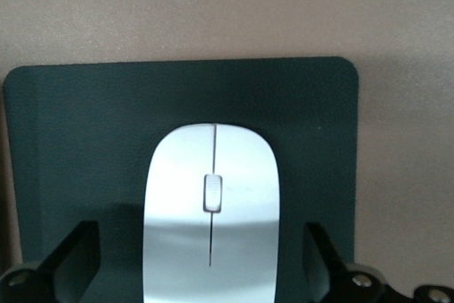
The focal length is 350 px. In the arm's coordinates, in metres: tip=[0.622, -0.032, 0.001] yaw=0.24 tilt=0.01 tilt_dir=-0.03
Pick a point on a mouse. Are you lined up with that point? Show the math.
Mouse: at (211, 218)
Spot straight below the gripper: (201, 241)
Offset right in the picture ≈ 0.006 m
Offset up in the picture ≈ 0.017 m
Picture right, in the arm's axes = (cos(yaw), sin(yaw)) = (cos(0.24), sin(0.24)) = (0.971, 0.238)
Picture up, in the arm's axes = (-sin(yaw), cos(yaw)) = (-0.238, 0.971)
Move = offset right × picture right + offset up × picture up = 0.006 × (0.971, 0.238) + 0.017 × (-0.238, 0.971) = (0.002, 0.018) m
New position = tip + move = (0.622, -0.032) + (0.002, 0.018) = (0.624, -0.014) m
Length of the move = √(0.002² + 0.018²) = 0.018 m
Lined up (within 0.02 m)? 0.018 < 0.02, so yes
